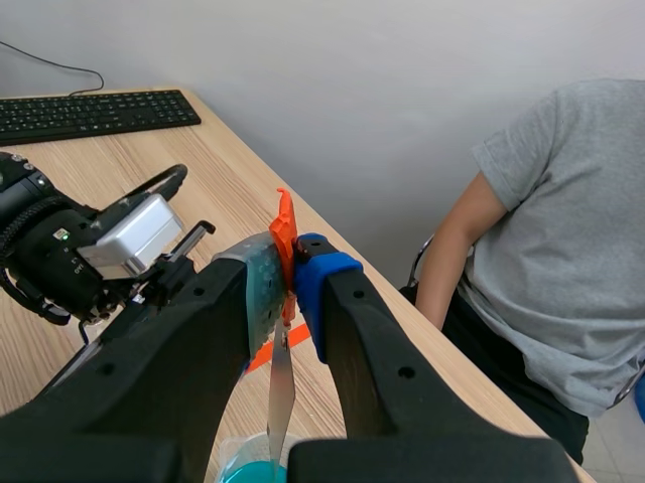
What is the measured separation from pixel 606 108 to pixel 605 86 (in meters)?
0.055

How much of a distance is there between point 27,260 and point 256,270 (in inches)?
9.28

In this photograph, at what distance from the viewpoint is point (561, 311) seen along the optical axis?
0.689m

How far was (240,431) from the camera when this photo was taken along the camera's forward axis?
40.0 cm

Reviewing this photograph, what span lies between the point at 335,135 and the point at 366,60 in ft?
0.604

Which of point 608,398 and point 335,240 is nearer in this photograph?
point 335,240

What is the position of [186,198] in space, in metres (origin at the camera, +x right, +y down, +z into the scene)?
(-0.225, -0.065, 0.628)

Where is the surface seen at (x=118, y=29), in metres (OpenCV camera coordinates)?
(-0.433, -0.433, 0.802)

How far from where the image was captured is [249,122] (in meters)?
0.929

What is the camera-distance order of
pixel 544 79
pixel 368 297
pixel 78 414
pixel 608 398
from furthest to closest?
pixel 544 79
pixel 608 398
pixel 368 297
pixel 78 414

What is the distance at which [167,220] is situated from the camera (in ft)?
0.761

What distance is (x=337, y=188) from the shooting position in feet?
3.429

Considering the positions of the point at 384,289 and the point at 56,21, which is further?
the point at 56,21

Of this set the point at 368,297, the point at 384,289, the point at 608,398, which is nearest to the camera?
the point at 368,297

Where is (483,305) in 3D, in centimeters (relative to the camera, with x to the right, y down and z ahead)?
(30.3, 12.9, 77.1)

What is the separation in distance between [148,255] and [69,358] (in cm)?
27.4

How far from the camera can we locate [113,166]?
63.5cm

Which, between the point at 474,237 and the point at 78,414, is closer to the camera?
the point at 78,414

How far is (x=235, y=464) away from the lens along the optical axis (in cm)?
32.5

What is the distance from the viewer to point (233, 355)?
0.097 m

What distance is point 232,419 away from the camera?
0.406 m

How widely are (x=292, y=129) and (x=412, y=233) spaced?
45.6 cm

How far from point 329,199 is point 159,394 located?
1.010 m
